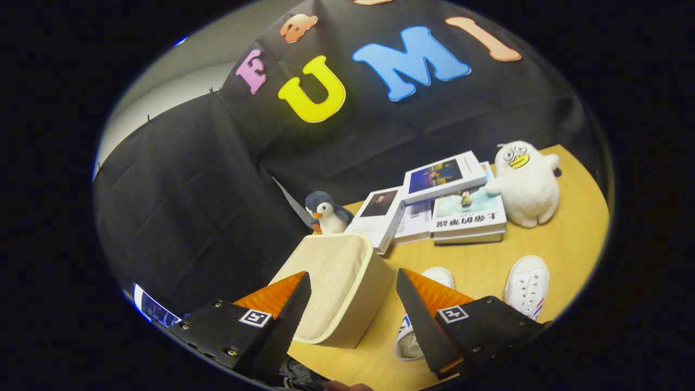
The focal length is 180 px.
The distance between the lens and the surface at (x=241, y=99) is 0.845 metres.
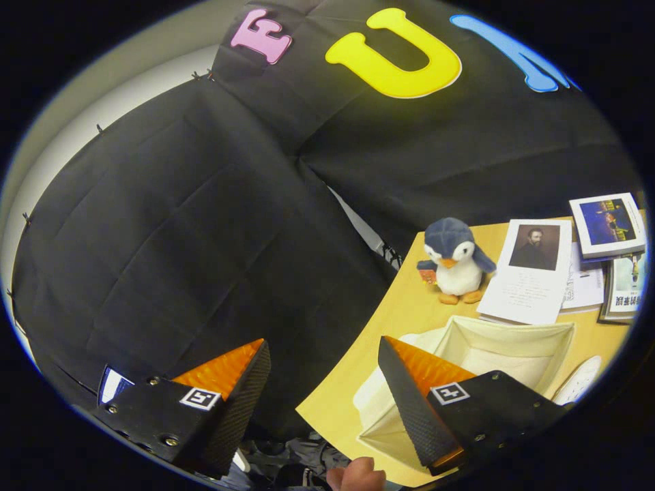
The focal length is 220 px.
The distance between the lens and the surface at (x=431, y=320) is 0.498 metres.
